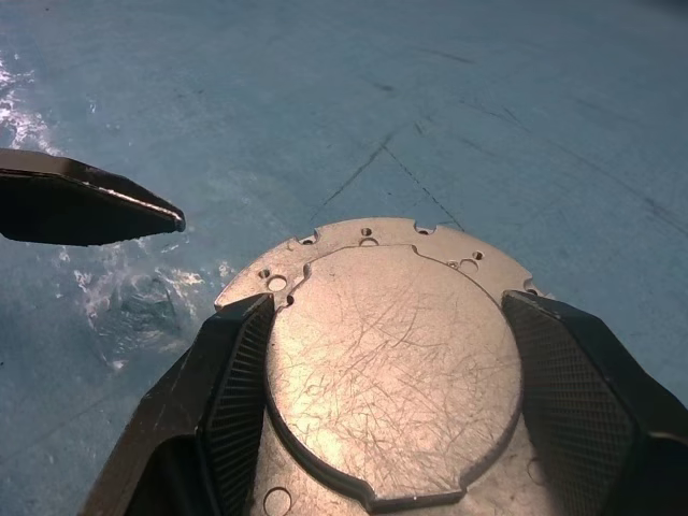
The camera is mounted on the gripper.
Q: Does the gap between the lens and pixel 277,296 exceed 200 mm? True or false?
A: False
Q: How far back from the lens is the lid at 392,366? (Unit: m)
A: Approx. 0.09 m
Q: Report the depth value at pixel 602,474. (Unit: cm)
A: Approx. 7 cm
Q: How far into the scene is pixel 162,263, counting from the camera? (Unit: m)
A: Approx. 0.17 m
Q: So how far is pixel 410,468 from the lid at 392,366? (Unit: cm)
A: Approx. 2 cm
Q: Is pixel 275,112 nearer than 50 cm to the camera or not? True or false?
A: True
